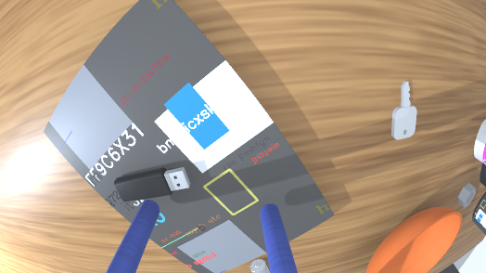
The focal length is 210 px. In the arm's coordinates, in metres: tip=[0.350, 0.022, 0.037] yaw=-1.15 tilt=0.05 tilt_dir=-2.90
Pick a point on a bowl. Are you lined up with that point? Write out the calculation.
Bowl: at (414, 253)
Going straight down, the gripper lands at: (210, 202)
Offset right in the picture ≈ 0.245 m
Offset up in the picture ≈ -0.096 m
Picture right, in the arm's axes = (cos(yaw), sin(yaw)) = (cos(-1.15), sin(-1.15)) = (0.408, -0.913)
Picture up, in the arm's axes = (-sin(yaw), cos(yaw)) = (0.913, 0.408)
Move = offset right × picture right + offset up × picture up = 0.245 × (0.408, -0.913) + (-0.096) × (0.913, 0.408) = (0.012, -0.263) m
Goal = tip + move = (0.350, 0.022) + (0.012, -0.263) = (0.362, -0.241) m
Length of the move = √(0.012² + (-0.263)²) = 0.263 m
Lined up (within 0.02 m)? 0.263 ≥ 0.02, so no
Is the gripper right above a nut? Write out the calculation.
Nut: at (464, 195)
Going straight down, the gripper lands at: (210, 202)
Offset right in the picture ≈ 0.301 m
Offset up in the picture ≈ -0.014 m, after correcting for the viewing angle (in raw pixels, the point is above the landing spot)
Picture right, in the arm's axes = (cos(yaw), sin(yaw)) = (cos(-1.15), sin(-1.15)) = (0.408, -0.913)
Picture up, in the arm's axes = (-sin(yaw), cos(yaw)) = (0.913, 0.408)
Move = offset right × picture right + offset up × picture up = 0.301 × (0.408, -0.913) + (-0.014) × (0.913, 0.408) = (0.110, -0.281) m
Goal = tip + move = (0.350, 0.022) + (0.110, -0.281) = (0.460, -0.259) m
Length of the move = √(0.110² + (-0.281)²) = 0.302 m
Lined up (within 0.02 m)? 0.302 ≥ 0.02, so no
